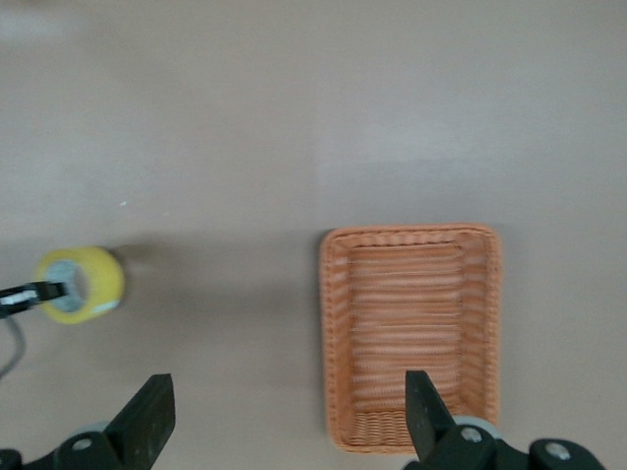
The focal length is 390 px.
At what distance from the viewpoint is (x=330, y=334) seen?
571mm

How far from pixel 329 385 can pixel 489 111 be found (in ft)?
1.515

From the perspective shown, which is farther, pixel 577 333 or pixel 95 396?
pixel 95 396

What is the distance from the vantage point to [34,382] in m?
0.679

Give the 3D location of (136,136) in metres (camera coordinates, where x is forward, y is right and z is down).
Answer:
(0.613, -0.276, -0.154)

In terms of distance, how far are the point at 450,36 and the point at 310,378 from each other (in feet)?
1.831

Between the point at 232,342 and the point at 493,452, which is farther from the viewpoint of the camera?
the point at 232,342

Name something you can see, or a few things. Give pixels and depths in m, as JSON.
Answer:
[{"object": "tape", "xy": [80, 285], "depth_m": 0.571}, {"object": "basket", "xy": [411, 336], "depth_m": 0.610}]

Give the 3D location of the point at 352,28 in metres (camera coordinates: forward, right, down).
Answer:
(0.566, 0.056, -0.298)

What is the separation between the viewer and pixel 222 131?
601 mm

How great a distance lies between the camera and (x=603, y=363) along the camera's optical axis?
0.591 m

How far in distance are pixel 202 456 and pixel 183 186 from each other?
18.08 inches

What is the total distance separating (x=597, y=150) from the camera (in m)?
0.555

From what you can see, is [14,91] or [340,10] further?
[14,91]

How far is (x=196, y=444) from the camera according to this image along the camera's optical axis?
0.667 metres

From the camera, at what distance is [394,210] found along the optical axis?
59.2 centimetres

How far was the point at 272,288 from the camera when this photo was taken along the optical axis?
2.040ft

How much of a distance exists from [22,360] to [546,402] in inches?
34.27
